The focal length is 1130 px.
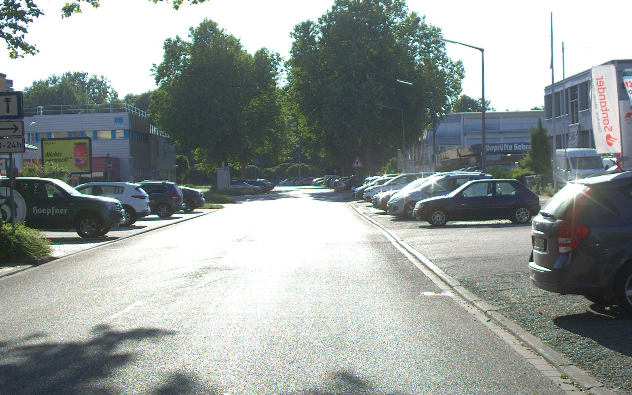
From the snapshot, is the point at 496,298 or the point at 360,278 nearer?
the point at 496,298

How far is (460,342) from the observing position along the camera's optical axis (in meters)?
11.3

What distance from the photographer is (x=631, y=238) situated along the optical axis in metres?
11.3

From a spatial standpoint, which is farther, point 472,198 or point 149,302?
point 472,198

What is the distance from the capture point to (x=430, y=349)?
1060 centimetres

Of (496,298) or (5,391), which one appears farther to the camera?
(496,298)

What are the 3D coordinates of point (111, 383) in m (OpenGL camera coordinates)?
(-1.55, -1.44, -8.63)

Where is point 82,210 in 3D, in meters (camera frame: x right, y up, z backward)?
(-6.82, -0.49, -33.30)

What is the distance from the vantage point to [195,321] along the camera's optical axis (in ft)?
41.7

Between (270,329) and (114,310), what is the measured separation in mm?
3049

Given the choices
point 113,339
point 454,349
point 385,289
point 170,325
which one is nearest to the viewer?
point 454,349

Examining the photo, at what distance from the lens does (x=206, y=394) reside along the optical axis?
8259mm

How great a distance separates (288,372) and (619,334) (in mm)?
3590

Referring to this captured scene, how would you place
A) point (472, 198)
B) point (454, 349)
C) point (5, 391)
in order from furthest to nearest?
point (472, 198)
point (454, 349)
point (5, 391)

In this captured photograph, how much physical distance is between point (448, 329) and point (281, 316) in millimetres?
2126

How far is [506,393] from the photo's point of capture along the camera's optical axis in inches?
330

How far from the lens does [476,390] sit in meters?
8.61

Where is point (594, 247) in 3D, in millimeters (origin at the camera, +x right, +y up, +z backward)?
(2812, -539, -11309)

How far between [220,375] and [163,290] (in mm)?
7826

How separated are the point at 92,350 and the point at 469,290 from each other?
23.9 ft

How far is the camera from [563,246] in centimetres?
1148

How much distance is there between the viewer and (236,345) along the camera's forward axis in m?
10.8

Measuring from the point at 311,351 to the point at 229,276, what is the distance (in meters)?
8.46
